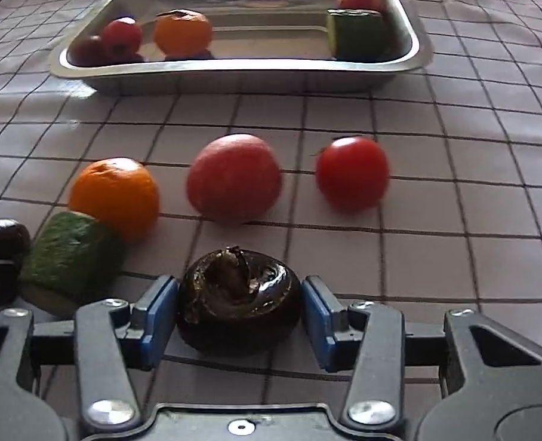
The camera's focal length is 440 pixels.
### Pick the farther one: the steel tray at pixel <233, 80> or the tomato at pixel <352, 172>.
steel tray

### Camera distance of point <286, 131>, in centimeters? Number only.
24.4

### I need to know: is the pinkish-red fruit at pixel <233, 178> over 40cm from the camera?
no

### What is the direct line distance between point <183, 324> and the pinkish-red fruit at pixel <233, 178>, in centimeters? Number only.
7.1

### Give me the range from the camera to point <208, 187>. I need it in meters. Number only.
0.182

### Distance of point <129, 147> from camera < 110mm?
no

